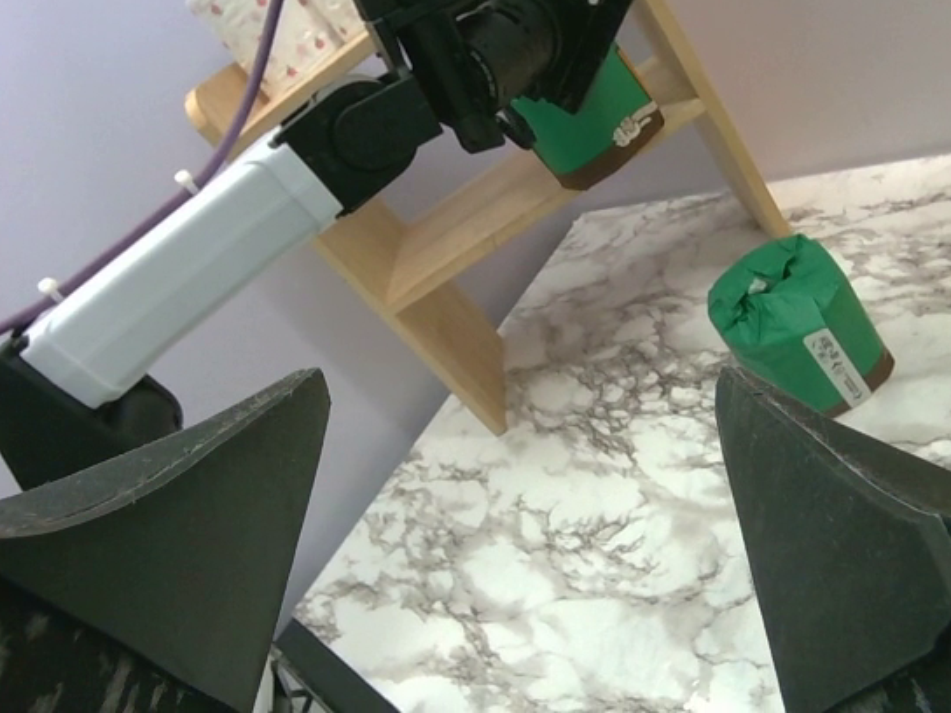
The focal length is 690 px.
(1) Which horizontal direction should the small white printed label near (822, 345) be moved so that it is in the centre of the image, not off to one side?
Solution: left
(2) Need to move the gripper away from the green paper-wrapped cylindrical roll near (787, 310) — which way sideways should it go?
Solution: left
